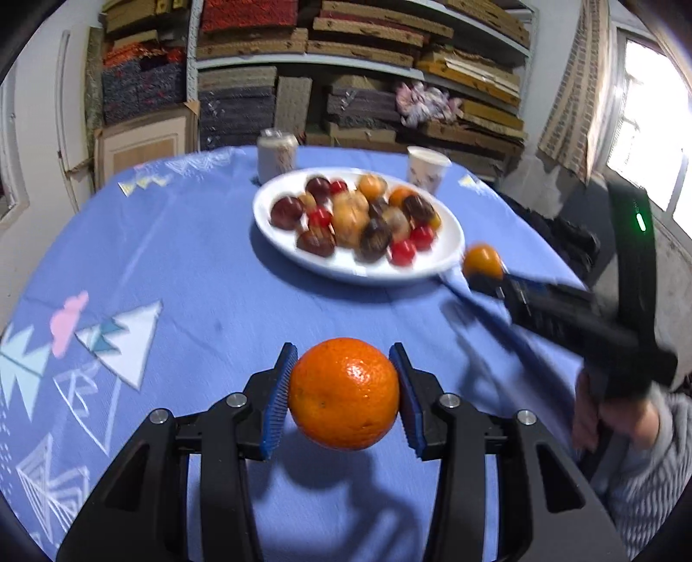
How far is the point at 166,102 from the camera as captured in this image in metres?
0.900

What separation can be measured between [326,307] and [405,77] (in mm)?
1453

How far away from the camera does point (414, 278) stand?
9.01 inches

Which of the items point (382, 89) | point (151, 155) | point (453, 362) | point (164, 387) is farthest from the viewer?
point (382, 89)

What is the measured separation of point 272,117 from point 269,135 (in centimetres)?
99.2

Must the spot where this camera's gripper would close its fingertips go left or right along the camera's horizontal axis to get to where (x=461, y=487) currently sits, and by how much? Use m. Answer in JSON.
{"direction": "right", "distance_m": 0.028}

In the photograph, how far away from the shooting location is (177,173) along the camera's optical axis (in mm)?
427

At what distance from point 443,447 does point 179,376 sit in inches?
7.21

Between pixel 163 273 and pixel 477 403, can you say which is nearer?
pixel 477 403

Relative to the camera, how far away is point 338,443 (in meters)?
0.083

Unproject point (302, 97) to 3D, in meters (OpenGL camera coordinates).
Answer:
(-0.193, 0.929, -1.077)

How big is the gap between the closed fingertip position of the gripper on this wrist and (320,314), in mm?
98

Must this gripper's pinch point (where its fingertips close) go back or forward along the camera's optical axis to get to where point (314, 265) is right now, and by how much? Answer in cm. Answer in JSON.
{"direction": "forward", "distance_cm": 9.4}

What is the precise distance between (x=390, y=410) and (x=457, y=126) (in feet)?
4.933

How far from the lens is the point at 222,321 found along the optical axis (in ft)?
0.677

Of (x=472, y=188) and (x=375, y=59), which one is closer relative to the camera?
(x=472, y=188)

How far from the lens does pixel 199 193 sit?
368 millimetres

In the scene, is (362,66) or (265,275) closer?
(265,275)

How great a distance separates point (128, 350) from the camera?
167 mm

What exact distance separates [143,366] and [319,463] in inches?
6.03

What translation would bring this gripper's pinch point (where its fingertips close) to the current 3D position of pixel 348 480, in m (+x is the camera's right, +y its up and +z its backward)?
(0.005, -0.086, 0.000)

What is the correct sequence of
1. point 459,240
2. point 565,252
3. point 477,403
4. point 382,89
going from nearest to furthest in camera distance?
point 477,403 → point 459,240 → point 565,252 → point 382,89

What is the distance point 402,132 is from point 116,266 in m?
1.429

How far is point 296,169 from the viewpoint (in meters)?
0.451

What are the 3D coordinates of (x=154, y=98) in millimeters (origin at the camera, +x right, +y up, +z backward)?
(-977, 971, -859)

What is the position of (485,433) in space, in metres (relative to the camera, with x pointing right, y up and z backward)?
(0.044, -0.046, -0.064)

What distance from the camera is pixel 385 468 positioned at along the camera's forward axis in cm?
13.8
